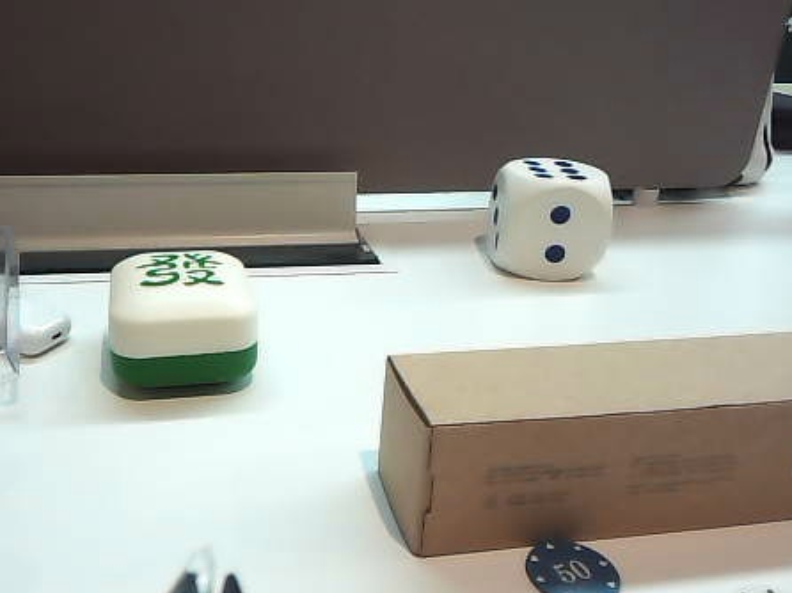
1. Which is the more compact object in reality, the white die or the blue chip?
The blue chip.
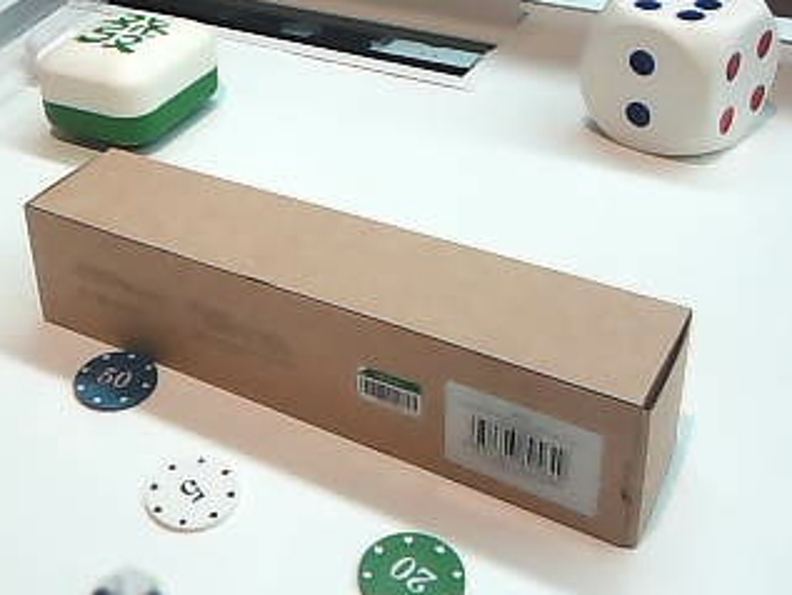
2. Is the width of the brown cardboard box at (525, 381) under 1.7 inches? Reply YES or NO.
NO.
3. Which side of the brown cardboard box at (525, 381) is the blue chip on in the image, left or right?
Left.
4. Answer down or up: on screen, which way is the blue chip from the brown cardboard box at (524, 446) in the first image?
Down.
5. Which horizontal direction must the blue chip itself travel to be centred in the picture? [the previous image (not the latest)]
Left.
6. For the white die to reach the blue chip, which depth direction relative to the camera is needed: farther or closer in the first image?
Closer.
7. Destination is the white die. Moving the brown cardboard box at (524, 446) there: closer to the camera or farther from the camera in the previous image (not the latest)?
Farther.
